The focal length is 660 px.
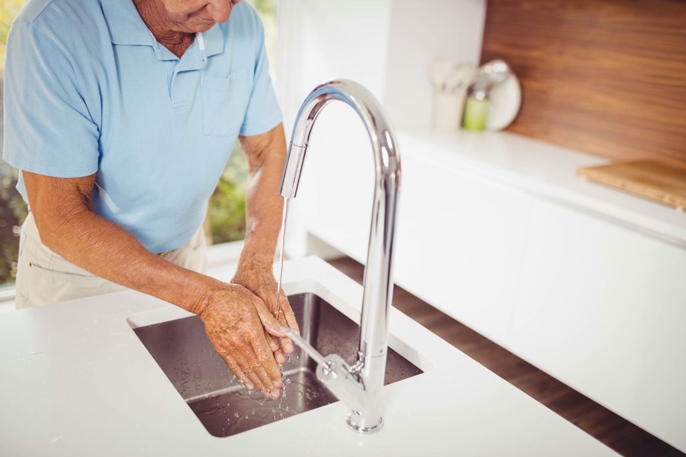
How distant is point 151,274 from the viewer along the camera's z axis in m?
1.17

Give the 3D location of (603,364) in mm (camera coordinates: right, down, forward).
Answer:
(799, 416, 2016)

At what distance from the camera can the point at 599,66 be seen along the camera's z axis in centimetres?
254

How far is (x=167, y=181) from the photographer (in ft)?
4.56

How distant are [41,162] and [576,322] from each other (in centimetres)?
161

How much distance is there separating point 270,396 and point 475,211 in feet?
4.53

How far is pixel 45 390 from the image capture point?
0.94 m

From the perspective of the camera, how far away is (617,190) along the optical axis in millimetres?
2083

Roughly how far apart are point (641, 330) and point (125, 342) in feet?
4.83

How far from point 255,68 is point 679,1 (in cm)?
159

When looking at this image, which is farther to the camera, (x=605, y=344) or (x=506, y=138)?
(x=506, y=138)

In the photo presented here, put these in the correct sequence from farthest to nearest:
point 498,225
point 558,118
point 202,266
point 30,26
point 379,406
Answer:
point 558,118 → point 498,225 → point 202,266 → point 30,26 → point 379,406

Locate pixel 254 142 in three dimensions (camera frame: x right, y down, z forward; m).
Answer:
(-0.21, -0.21, 1.59)

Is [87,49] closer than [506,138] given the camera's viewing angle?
Yes

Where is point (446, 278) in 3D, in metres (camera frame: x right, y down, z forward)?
(0.40, 0.19, 2.52)

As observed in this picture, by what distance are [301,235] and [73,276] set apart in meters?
2.01

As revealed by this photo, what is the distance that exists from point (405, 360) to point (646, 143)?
1.70 m

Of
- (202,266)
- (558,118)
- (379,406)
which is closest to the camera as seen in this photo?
(379,406)

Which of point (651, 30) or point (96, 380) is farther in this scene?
point (651, 30)

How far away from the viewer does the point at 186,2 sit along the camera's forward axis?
1.19m

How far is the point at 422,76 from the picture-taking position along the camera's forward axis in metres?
2.88

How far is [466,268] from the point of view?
7.93ft

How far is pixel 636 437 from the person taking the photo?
2.20 metres
